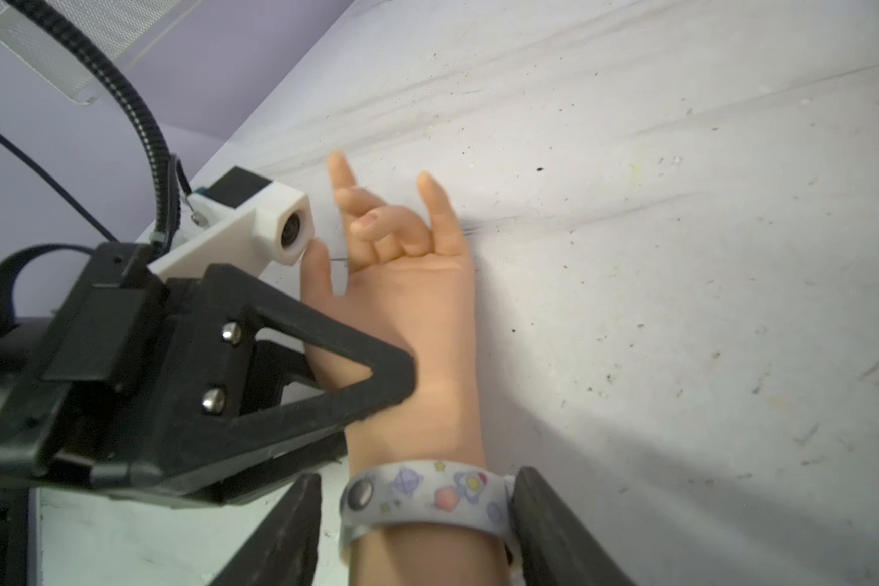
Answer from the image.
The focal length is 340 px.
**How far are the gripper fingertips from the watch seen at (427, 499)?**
Approximately 8 millimetres.

